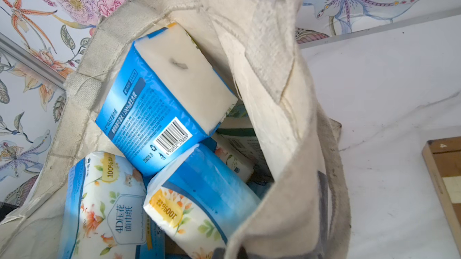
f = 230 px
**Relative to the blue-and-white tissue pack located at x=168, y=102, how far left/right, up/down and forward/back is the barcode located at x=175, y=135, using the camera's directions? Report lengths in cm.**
right: 0.4, down: 2.4, forward: 0.8

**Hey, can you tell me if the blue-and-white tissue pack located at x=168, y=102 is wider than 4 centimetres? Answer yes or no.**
yes

